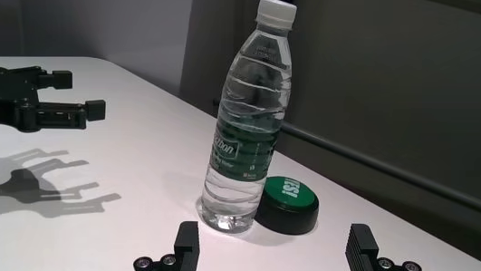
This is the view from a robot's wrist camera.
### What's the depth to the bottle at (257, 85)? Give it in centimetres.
30.8 cm

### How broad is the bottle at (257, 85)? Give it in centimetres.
5.9 cm

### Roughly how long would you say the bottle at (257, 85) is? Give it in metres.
0.224 m

